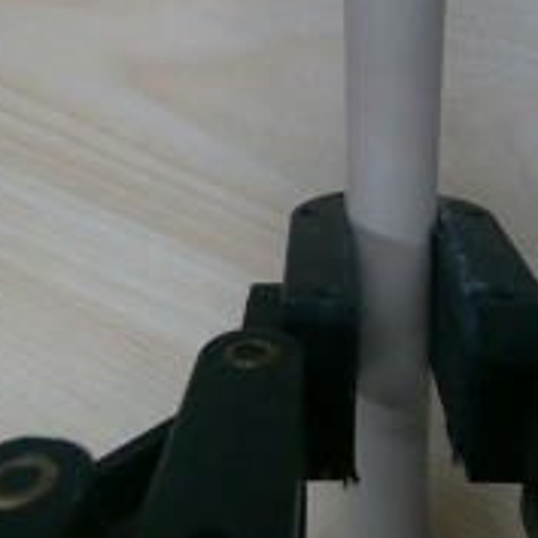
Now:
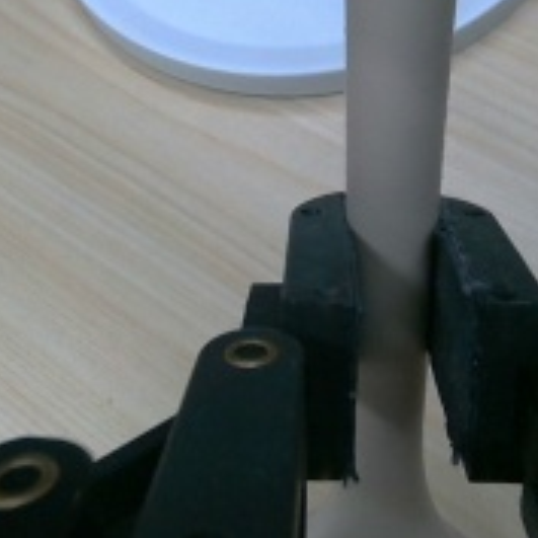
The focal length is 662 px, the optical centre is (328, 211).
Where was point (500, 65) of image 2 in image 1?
out of view
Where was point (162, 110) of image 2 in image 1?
out of view
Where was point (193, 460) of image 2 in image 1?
on the gripper
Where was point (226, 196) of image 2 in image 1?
out of view
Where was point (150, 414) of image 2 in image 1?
out of view
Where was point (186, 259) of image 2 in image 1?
out of view
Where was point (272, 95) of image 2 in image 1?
out of view
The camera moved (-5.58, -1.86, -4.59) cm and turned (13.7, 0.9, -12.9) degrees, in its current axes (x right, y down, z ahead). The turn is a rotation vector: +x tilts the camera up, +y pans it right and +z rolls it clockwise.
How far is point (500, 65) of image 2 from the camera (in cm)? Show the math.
Same point in image 1: out of view, so can't triangulate
Depth by eye ≈ 22.4 cm
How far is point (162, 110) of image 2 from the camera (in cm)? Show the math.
Same point in image 1: out of view, so can't triangulate
Depth by eye ≈ 23.2 cm
